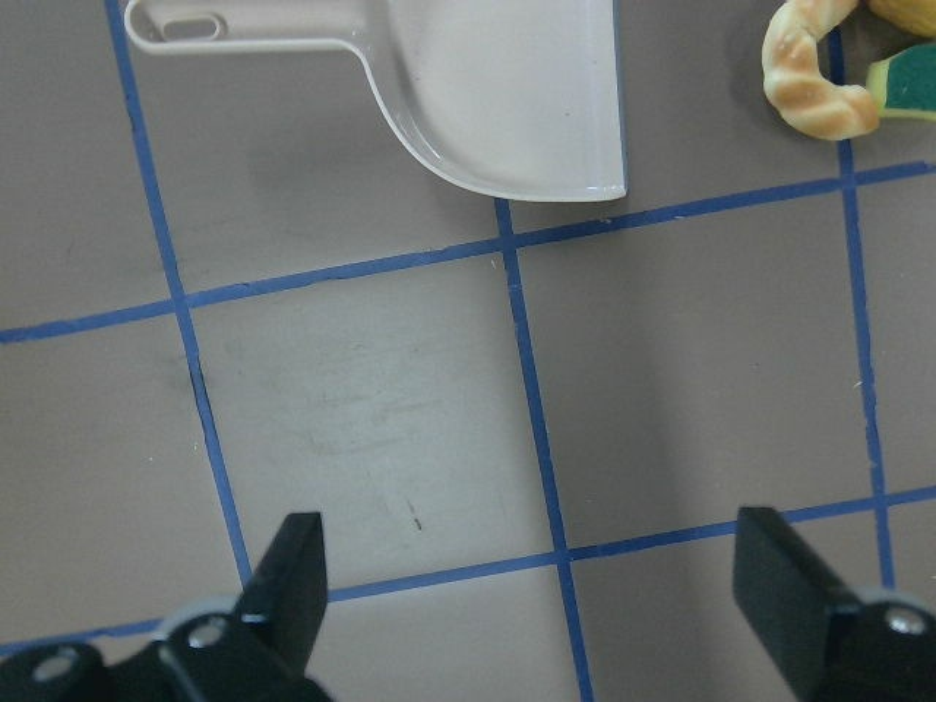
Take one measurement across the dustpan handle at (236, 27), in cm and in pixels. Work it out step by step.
True size ~ 13.6 cm
Opposite edges: (126, 27), (366, 27)
Size in the image = 366 - 126 = 240 px
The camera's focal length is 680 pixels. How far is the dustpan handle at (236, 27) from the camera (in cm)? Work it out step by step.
Distance = focal length * true size / size in the image = 680 * 13.6 / 240 = 38.5 cm
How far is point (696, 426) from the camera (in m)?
0.495
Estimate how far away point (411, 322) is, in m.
0.486
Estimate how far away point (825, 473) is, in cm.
50.0
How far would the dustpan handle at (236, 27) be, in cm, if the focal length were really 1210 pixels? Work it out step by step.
Distance = focal length * true size / size in the image = 1210 * 13.6 / 240 = 68.6 cm
